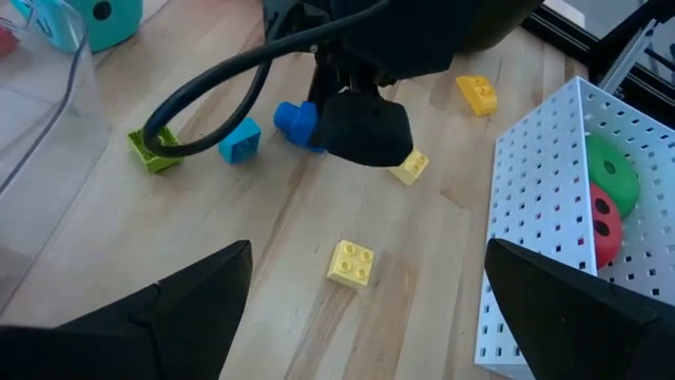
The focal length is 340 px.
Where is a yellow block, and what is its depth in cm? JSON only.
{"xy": [350, 263], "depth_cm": 29.3}
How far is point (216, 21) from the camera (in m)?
0.381
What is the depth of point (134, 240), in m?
0.263
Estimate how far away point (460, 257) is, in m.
0.355
